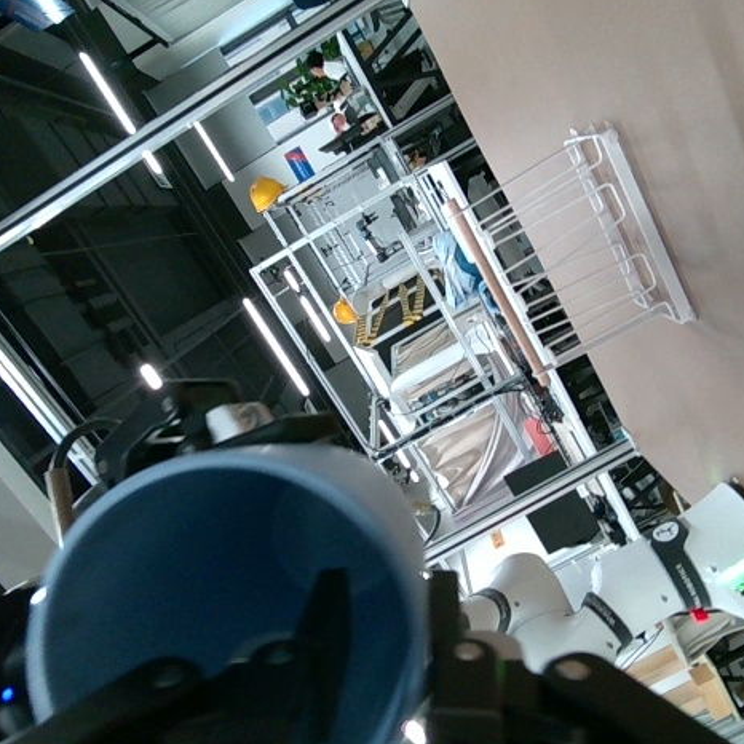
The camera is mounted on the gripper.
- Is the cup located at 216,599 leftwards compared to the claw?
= Yes
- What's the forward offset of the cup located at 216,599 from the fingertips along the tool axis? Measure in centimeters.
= 2.0
